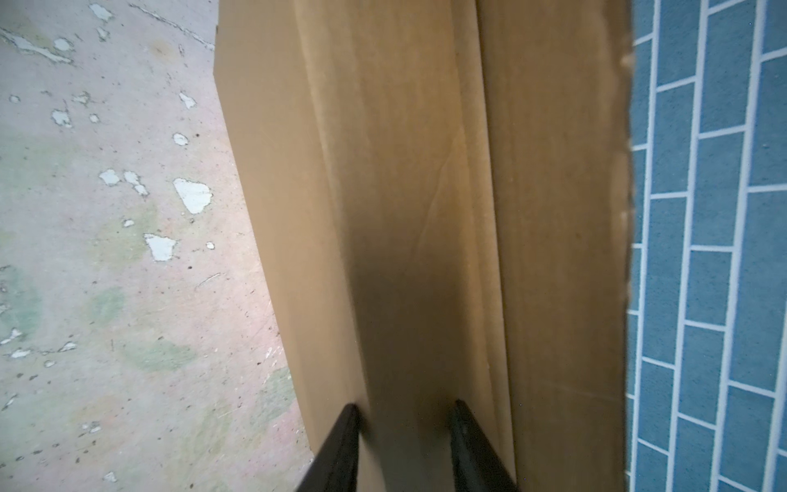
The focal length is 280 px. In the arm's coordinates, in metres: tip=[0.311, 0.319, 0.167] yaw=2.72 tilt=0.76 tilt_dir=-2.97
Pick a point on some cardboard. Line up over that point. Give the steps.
Cardboard: pixel (356, 105)
Going straight down, the gripper lands at: (397, 416)
Error right in the picture ≈ -0.020 m
Error up in the picture ≈ 0.087 m
Picture right, in the arm's axes = (cos(yaw), sin(yaw)) = (cos(2.72), sin(2.72)) = (-0.912, 0.409)
Picture up, in the arm's axes = (-sin(yaw), cos(yaw)) = (-0.409, -0.912)
Move = error right × picture right + error up × picture up = -0.020 × (-0.912, 0.409) + 0.087 × (-0.409, -0.912) = (-0.017, -0.088) m
New position = tip + move = (0.311, 0.319) + (-0.017, -0.088) = (0.294, 0.231) m
Length of the move = √((-0.017)² + (-0.088)²) = 0.090 m
Lined up already (within 0.02 m)? 0.090 ≥ 0.02, so no
